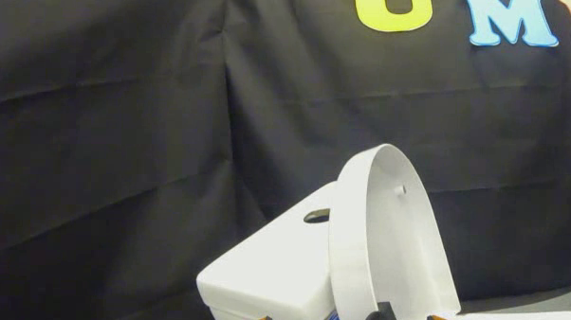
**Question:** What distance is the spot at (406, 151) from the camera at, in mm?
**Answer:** 962

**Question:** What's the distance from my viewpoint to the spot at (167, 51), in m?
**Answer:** 0.94

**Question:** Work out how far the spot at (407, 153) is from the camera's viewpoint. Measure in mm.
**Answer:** 961

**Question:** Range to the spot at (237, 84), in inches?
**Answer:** 43

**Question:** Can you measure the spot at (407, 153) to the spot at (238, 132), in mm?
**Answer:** 588

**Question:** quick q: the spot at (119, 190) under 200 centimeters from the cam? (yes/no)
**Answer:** yes

